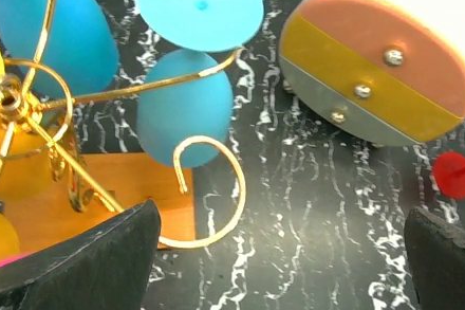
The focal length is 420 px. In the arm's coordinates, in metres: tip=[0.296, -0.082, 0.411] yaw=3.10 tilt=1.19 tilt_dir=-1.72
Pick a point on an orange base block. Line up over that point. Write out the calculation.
Orange base block: at (44, 220)
Going straight down, the gripper lands at: (202, 269)
Error right in the image ≈ -0.183 m
Error up in the image ≈ 0.048 m
Image right, in the arm's axes = (cos(yaw), sin(yaw)) = (cos(3.10), sin(3.10)) = (-0.999, 0.042)
Image up, in the arm's axes = (-sin(yaw), cos(yaw)) = (-0.042, -0.999)
Move = error right × image right + error up × image up = -0.183 × (-0.999, 0.042) + 0.048 × (-0.042, -0.999) = (0.181, -0.056) m
Target = tip + move = (0.296, -0.082) + (0.181, -0.056) = (0.477, -0.138) m
Length of the move = √(0.181² + (-0.056)²) = 0.189 m
Lined up before the move (within 0.02 m)? 0.189 ≥ 0.02, so no
